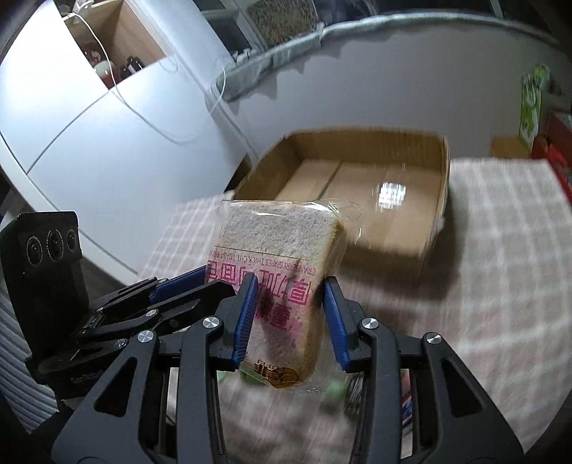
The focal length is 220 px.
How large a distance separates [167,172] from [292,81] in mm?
464

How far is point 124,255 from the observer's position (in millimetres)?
424

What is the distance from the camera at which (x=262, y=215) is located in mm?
131

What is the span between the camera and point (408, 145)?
23.3cm

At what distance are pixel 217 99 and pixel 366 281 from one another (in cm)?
76.8

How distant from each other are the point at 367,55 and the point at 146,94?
0.641 m

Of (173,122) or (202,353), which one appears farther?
(173,122)

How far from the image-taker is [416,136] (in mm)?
217

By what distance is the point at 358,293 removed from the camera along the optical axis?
8.10 inches

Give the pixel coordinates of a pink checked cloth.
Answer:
(501,250)

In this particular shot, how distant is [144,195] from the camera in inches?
19.20

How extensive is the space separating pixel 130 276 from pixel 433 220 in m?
0.600

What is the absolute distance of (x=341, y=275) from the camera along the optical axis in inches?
8.92

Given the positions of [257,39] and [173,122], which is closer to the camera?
[173,122]

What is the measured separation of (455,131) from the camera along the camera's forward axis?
1.694 ft

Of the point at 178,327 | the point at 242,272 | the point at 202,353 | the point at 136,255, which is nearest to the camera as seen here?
the point at 202,353

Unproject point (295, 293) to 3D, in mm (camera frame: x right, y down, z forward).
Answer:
(4, 35, 112)

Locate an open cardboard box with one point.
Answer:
(390, 246)

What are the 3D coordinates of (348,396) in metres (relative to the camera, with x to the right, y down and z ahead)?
(0.053, 0.147, 0.142)
